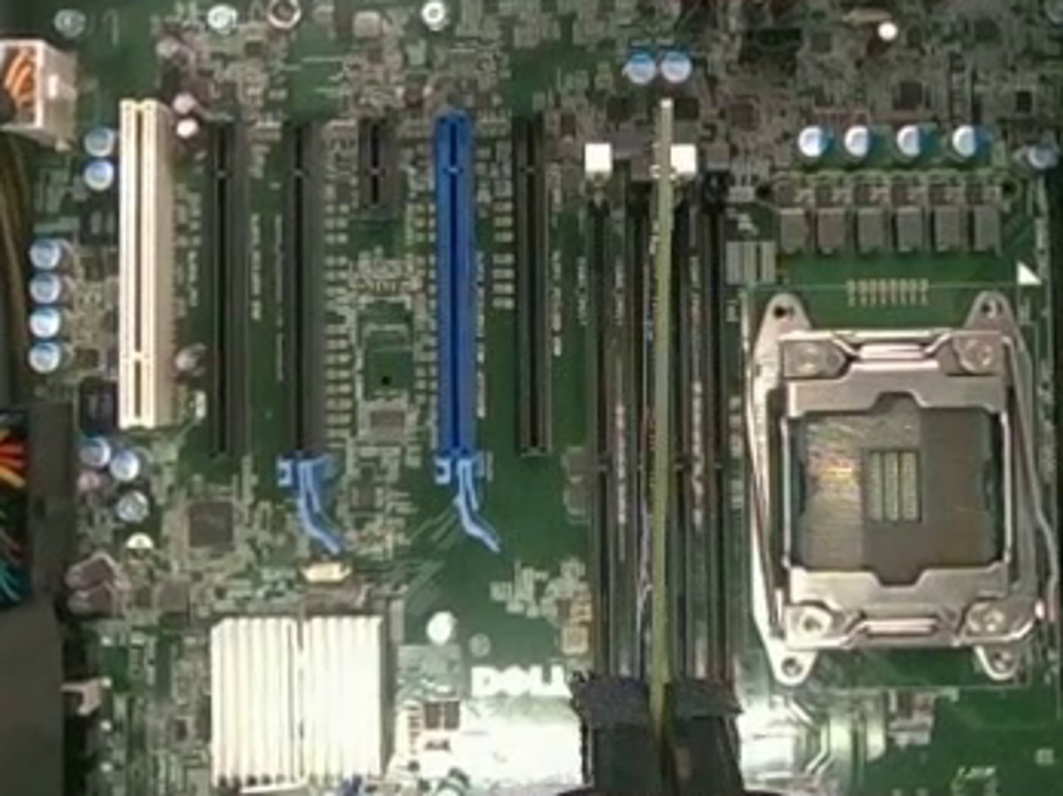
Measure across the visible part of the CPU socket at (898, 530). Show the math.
Physical size: about 8.2 cm
Edges: (893, 331), (902, 643)
Apparent size = sqrt((902 - 893)^2 + (643 - 331)^2) = 312 px
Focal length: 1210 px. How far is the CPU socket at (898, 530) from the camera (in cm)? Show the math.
Distance from the camera = focal length * physical size / apparent size = 1210 * 8.2 / 312 = 31.8 cm
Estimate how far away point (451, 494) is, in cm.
32.3
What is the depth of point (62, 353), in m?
0.32
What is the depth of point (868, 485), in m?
0.32
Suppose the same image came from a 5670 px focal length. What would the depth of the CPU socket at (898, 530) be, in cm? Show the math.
Distance from the camera = focal length * physical size / apparent size = 5670 * 8.2 / 312 = 149.0 cm
